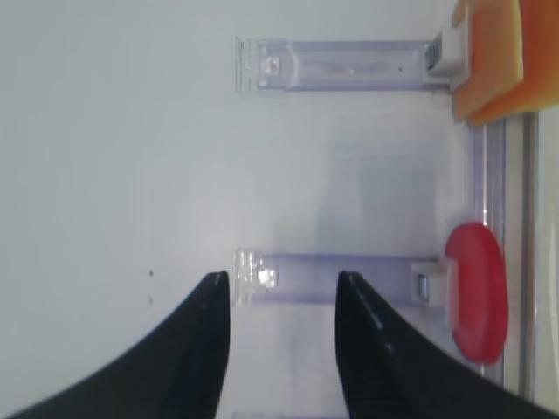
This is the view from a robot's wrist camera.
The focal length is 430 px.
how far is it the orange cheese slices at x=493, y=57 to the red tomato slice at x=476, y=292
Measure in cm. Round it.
It comes to 13 cm.
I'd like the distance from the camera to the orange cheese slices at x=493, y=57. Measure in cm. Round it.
About 24 cm.
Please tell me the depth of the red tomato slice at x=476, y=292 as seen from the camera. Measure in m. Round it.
I'd say 0.24 m.
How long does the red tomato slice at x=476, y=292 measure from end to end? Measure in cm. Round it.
Roughly 8 cm at its longest.
